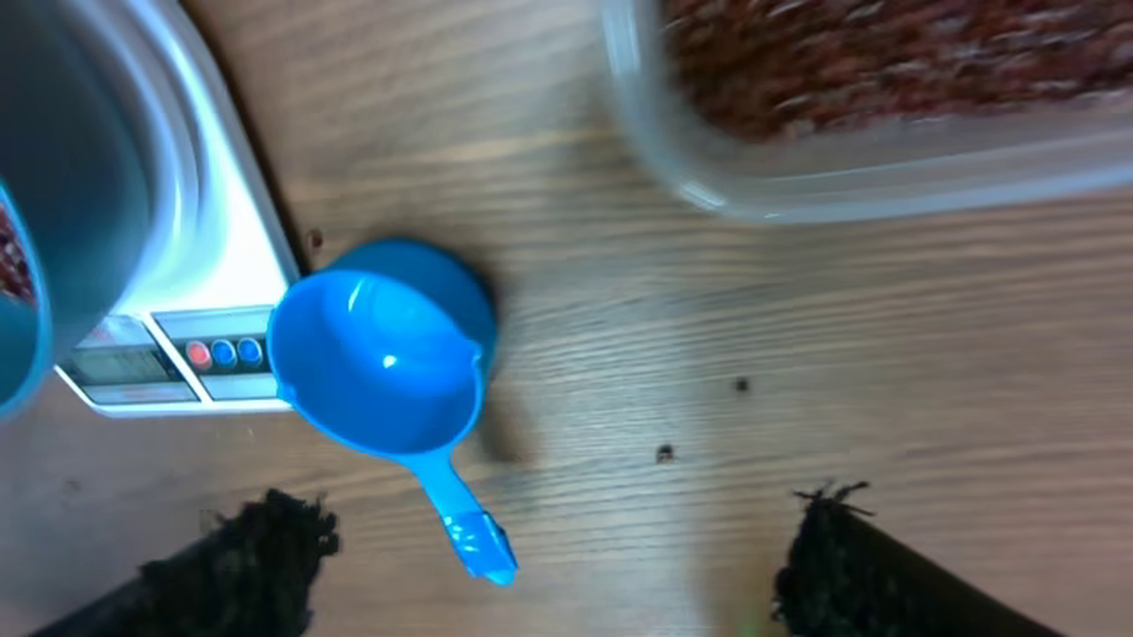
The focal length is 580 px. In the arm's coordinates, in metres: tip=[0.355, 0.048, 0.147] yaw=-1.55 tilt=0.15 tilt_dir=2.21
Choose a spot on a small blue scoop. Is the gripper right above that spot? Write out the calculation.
Small blue scoop: at (383, 324)
Going straight down, the gripper lands at: (612, 213)
Gap right in the image ~ -0.102 m
Gap up in the image ~ -0.057 m
Image right, in the arm's axes = (cos(yaw), sin(yaw)) = (cos(-1.55), sin(-1.55)) = (0.021, -1.000)
Image up, in the arm's axes = (-sin(yaw), cos(yaw)) = (1.000, 0.021)
Move = gap right * image right + gap up * image up = -0.102 * (0.021, -1.000) + (-0.057) * (1.000, 0.021) = (-0.059, 0.101) m
Goal = tip + move = (0.355, 0.048) + (-0.059, 0.101) = (0.296, 0.149) m
Length of the move = sqrt((-0.059)**2 + 0.101**2) = 0.117 m
Lined up (within 0.02 m)? 0.117 >= 0.02, so no
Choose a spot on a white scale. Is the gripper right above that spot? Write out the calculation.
White scale: at (170, 360)
Going straight down, the gripper lands at: (612, 213)
Gap right in the image ~ -0.209 m
Gap up in the image ~ -0.079 m
Image right, in the arm's axes = (cos(yaw), sin(yaw)) = (cos(-1.55), sin(-1.55)) = (0.021, -1.000)
Image up, in the arm's axes = (-sin(yaw), cos(yaw)) = (1.000, 0.021)
Move = gap right * image right + gap up * image up = -0.209 * (0.021, -1.000) + (-0.079) * (1.000, 0.021) = (-0.083, 0.207) m
Goal = tip + move = (0.355, 0.048) + (-0.083, 0.207) = (0.272, 0.255) m
Length of the move = sqrt((-0.083)**2 + 0.207**2) = 0.223 m
Lined up (within 0.02 m)? 0.223 >= 0.02, so no
